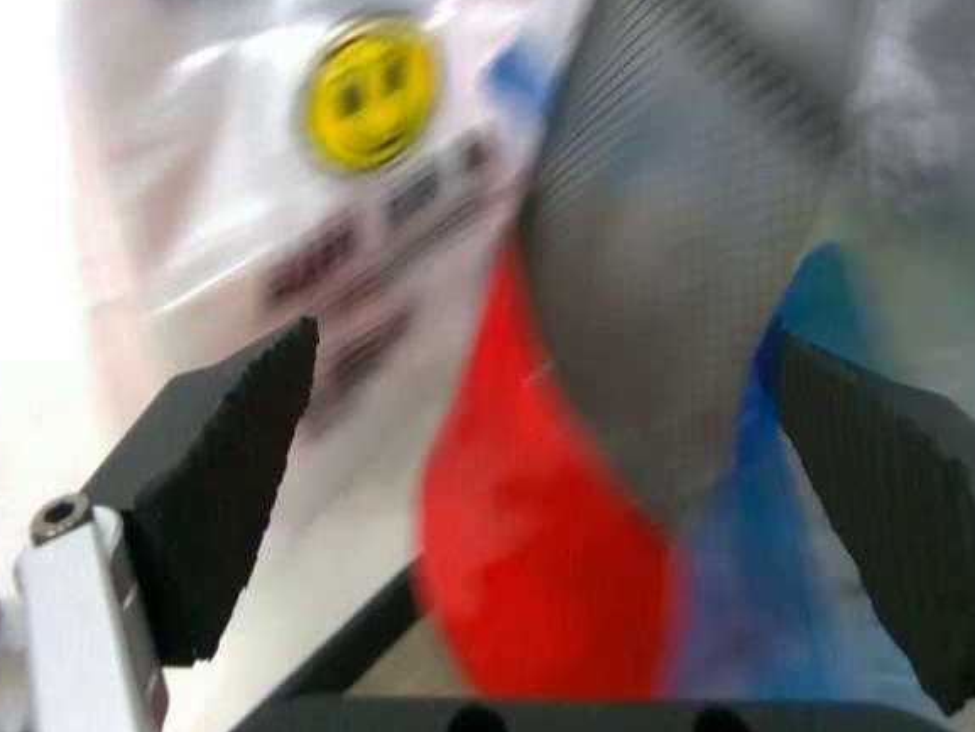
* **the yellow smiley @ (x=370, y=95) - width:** 81 mm.
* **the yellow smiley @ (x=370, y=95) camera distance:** 345 mm.
